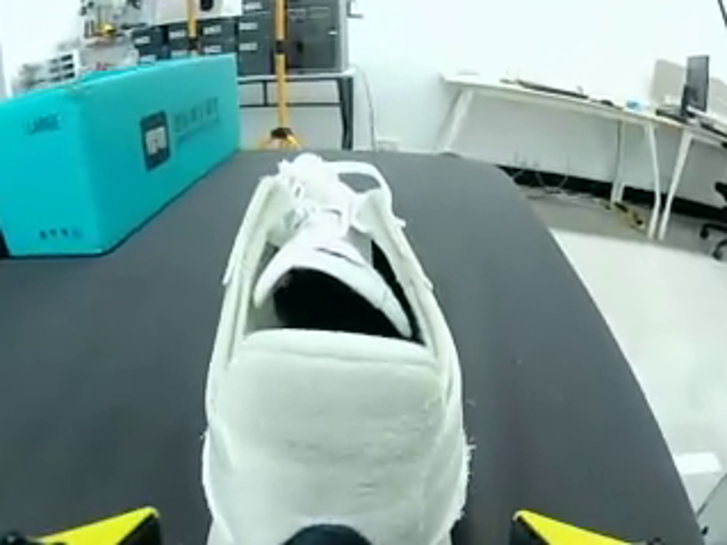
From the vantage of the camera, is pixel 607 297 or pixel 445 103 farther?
pixel 445 103

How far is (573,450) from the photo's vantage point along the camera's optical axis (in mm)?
209

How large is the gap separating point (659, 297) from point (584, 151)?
145.4 centimetres

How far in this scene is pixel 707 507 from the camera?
27.18 inches

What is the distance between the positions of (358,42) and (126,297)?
9.608ft

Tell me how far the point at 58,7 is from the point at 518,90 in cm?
320.0

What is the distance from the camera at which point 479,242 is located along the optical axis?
419 millimetres

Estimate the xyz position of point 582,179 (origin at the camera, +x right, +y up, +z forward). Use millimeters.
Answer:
(1544, 706, 3128)

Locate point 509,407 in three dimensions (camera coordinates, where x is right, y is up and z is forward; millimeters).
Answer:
(77, -68, 235)

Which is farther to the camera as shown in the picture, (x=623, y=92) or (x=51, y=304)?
(x=623, y=92)

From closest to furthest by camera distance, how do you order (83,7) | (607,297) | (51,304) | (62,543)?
(62,543), (51,304), (607,297), (83,7)

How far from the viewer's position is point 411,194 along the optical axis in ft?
1.741

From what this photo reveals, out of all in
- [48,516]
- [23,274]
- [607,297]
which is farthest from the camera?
[607,297]

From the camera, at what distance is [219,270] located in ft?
1.181

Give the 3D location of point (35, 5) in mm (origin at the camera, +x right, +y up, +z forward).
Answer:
(-2259, 2069, 2472)

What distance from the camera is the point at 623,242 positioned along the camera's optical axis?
8.111ft

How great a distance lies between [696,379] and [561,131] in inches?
80.63

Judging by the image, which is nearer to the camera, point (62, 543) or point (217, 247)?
point (62, 543)

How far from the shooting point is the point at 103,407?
8.74 inches

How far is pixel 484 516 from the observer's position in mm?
175

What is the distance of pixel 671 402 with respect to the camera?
1.331 metres

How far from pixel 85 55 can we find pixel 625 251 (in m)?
3.768

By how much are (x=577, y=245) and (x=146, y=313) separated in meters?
2.435
